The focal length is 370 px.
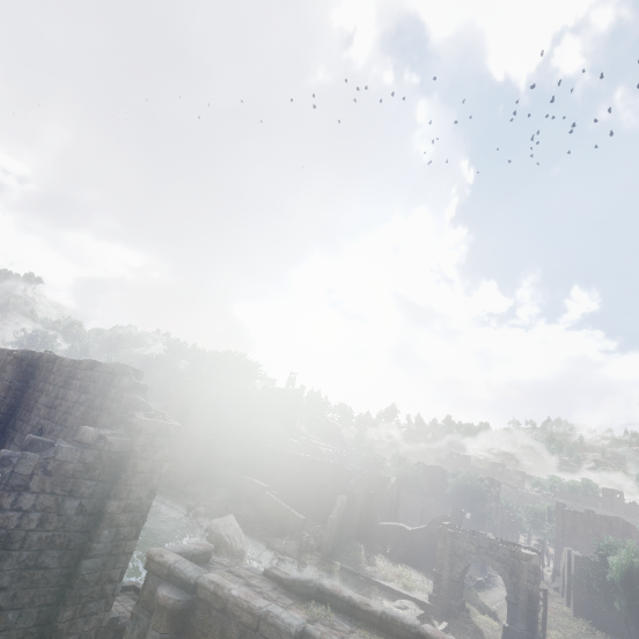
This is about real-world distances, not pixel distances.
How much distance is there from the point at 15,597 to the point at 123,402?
204 inches

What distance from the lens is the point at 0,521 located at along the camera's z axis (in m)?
8.39

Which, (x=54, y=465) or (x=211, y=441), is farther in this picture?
(x=211, y=441)

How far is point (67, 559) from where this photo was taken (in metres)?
9.43

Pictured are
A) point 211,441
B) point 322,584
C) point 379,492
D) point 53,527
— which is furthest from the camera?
point 379,492

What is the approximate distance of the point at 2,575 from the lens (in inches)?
331

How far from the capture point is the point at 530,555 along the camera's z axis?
2781 centimetres

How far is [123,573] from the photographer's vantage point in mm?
10254

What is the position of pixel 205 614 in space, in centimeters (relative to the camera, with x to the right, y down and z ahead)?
(-195, 509, 626)

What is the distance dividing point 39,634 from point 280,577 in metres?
6.33

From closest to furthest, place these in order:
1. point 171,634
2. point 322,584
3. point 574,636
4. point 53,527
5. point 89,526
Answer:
point 171,634 → point 322,584 → point 53,527 → point 89,526 → point 574,636

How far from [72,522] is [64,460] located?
169 cm

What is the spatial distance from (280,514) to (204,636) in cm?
3718

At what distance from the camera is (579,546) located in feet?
212

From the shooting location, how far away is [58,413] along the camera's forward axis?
1390 cm

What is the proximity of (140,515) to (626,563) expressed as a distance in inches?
1542

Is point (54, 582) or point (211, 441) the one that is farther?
point (211, 441)

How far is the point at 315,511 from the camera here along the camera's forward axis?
4780cm

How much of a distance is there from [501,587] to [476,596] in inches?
459

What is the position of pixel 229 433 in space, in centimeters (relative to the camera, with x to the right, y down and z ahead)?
(-1358, 1768, 5620)

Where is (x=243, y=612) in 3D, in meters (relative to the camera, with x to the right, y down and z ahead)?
(-1.24, 4.85, 5.97)

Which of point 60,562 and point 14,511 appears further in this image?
point 60,562

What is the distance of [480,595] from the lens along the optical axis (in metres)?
33.8
